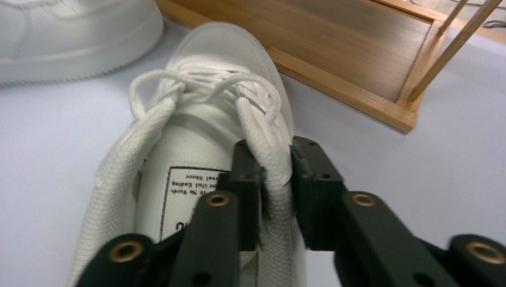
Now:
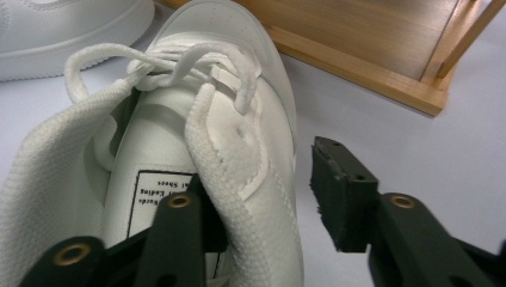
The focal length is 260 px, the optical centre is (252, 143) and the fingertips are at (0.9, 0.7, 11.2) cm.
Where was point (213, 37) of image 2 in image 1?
[227, 60]
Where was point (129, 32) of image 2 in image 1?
[140, 45]
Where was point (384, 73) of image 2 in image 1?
[366, 94]
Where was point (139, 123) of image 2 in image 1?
[172, 129]
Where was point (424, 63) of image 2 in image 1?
[399, 88]
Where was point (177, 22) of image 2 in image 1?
[192, 43]
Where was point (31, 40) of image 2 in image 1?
[49, 47]
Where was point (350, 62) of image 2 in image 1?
[337, 83]
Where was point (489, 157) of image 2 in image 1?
[448, 169]
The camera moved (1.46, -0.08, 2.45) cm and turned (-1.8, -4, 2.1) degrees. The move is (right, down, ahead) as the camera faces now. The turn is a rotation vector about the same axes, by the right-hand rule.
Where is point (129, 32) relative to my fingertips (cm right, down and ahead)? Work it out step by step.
Match in image 1: (140, 45)
Lens distortion: small
Without the rotation = (140, 45) rotated by (1.8, 4, -2.1) degrees = (156, 42)
Shift in x = 156 − 129 = 27 px
Pixels from centre = 156 − 252 = -96 px
Depth = (focal length × move right − pixels from centre × move ahead) ÷ shift = (260 × 1.46 − (-96) × 2.45) ÷ 27 = (379.6 − (-235.2)) ÷ 27 = 614.8 ÷ 27 = 22.8 cm
Right of the camera = (x − centre x) × depth ÷ focal length = (129 − 252) × 22.8 ÷ 260 = -10.8 cm
Down from the camera = (y − centre y) × depth ÷ focal length = (32 − 143) × 22.8 ÷ 260 = -9.7 cm
From the fingertips = (right, down, depth) − fingertips = (-10.8, -9.7, 22.8) − (0.9, 0.7, 11.2) = (-11.7, -10.4, 11.6) cm
Between the fingers? no
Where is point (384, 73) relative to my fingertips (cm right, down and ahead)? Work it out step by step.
Match in image 1: (366, 94)
Lens distortion: small
Without the rotation = (366, 94) rotated by (1.8, 4, -2.1) degrees = (387, 79)
Shift in y = 79 − 73 = 6 px, too small to triangulate
Estimated depth ≈ 21.1 cm
Right of the camera = (x − centre x) × depth ÷ focal length = (384 − 252) × 21.1 ÷ 260 = 10.7 cm
Down from the camera = (y − centre y) × depth ÷ focal length = (73 − 143) × 21.1 ÷ 260 = -5.7 cm
From the fingertips = (right, down, depth) − fingertips = (10.7, -5.7, 21.1) − (0.9, 0.7, 11.2) = (9.8, -6.4, 9.9) cm
Between the fingers? no
